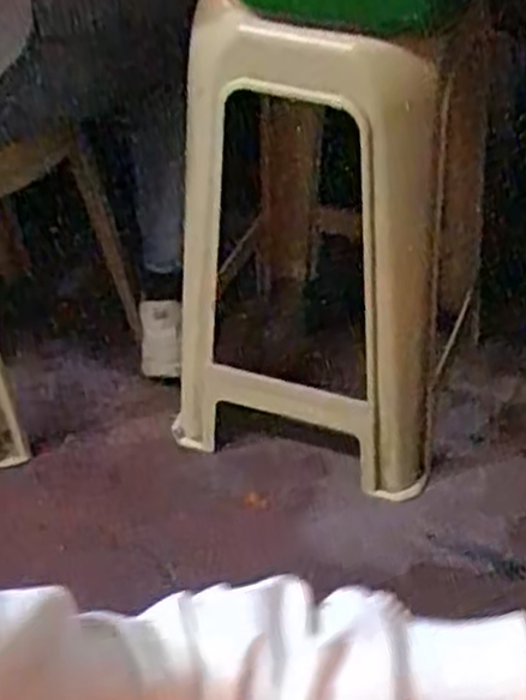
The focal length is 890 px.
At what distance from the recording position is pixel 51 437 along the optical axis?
4.548ft

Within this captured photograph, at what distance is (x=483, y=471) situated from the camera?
1.212 metres

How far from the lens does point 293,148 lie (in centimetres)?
114.6

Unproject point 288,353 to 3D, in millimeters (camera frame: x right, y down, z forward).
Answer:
(48, 10, 1553)

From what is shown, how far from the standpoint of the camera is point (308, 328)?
4.917 feet

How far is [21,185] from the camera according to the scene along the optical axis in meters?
1.073

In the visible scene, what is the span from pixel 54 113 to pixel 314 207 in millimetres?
406

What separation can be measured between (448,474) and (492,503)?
0.262 feet

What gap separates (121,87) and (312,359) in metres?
0.679

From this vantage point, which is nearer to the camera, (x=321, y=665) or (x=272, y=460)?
(x=321, y=665)

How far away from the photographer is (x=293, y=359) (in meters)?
1.561

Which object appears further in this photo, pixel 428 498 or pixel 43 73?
pixel 428 498

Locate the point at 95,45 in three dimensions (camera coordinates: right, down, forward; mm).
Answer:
(-157, -290, 928)

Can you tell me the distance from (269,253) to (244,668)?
42.01 inches

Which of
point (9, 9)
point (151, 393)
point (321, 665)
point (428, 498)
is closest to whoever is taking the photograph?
point (321, 665)

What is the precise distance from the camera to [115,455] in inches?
53.84

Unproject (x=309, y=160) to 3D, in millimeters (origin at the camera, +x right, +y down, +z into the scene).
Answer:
(63, -238, 1177)

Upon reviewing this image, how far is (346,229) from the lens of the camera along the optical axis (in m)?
1.329

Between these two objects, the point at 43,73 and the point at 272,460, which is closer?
the point at 43,73

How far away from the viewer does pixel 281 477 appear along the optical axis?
51.07 inches

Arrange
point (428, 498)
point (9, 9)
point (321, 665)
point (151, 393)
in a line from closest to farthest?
point (321, 665) → point (9, 9) → point (428, 498) → point (151, 393)

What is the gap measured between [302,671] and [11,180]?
2.775 ft

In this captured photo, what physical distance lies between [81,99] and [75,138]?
0.217 ft
